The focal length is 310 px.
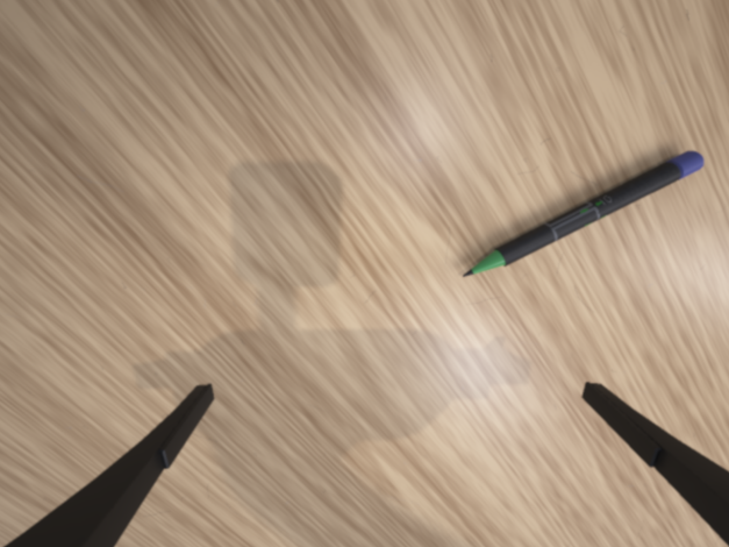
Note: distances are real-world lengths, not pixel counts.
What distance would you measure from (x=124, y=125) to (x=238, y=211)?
4.6cm

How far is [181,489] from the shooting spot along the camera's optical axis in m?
0.152

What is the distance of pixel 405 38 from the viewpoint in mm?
100

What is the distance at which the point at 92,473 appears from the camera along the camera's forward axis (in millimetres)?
148

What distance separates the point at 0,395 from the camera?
135 mm

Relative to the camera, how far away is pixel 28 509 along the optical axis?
0.154 m

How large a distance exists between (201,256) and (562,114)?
0.465 ft

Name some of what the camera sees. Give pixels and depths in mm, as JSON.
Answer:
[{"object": "pen", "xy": [592, 211], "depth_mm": 110}]

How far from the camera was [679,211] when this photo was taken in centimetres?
11.8

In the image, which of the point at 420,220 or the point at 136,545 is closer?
the point at 420,220

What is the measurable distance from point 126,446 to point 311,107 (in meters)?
0.173

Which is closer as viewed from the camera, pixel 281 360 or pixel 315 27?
pixel 315 27

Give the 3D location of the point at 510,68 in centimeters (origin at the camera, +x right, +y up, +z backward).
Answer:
(4.9, 6.9, -10.3)

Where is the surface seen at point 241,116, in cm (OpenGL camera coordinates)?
(-4.3, 5.4, -10.5)

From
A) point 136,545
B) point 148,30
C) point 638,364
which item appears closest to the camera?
point 148,30

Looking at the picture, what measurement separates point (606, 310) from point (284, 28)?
6.34 inches

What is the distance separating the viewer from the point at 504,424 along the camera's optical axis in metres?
0.145

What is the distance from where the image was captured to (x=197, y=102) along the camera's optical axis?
0.339ft
